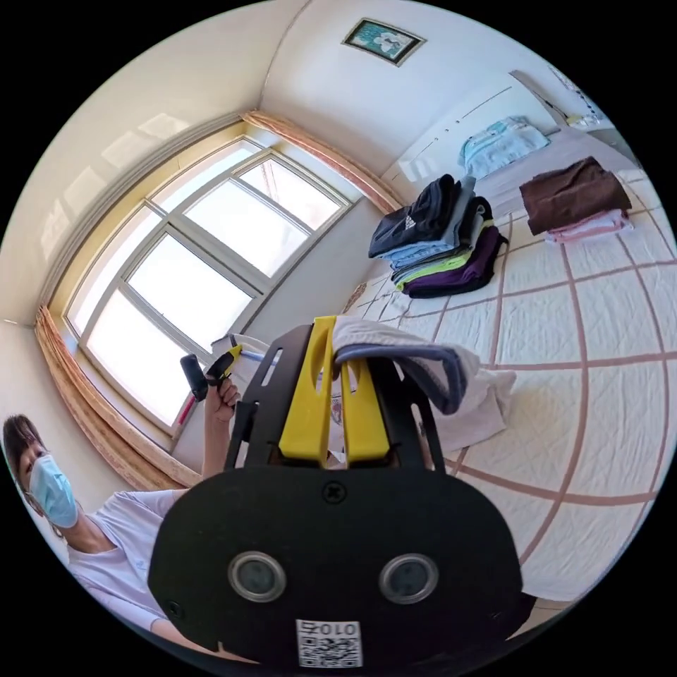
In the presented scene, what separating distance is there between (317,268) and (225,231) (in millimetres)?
897

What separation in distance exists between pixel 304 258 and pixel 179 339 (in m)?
1.140

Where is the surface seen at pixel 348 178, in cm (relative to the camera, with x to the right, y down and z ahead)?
(10.4, -158.6, 149.6)

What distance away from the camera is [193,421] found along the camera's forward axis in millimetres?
1090

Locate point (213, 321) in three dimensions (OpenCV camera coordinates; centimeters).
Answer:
(-96.8, -17.9, 135.3)

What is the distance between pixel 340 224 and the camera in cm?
152.9

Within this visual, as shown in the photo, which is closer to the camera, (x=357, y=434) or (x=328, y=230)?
(x=357, y=434)

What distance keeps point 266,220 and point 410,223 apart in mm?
1561

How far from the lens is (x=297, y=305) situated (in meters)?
1.367

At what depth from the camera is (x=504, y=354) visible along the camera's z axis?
296mm

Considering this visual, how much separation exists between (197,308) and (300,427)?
167.0 centimetres

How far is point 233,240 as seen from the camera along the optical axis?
139.2 centimetres

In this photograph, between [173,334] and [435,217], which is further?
[173,334]

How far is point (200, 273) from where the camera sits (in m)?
1.304

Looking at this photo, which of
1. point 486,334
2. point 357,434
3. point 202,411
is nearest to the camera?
point 357,434

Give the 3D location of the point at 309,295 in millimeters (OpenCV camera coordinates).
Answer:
(-202, -361, 1397)

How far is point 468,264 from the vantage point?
1.463 feet

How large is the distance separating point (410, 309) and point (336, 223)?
50.04 inches

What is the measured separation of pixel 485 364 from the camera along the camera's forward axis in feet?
1.061

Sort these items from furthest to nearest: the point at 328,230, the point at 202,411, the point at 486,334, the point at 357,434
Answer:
1. the point at 328,230
2. the point at 202,411
3. the point at 486,334
4. the point at 357,434

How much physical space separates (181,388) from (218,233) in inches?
51.03

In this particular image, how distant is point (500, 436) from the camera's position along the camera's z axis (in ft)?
0.729

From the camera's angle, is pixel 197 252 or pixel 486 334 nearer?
pixel 486 334
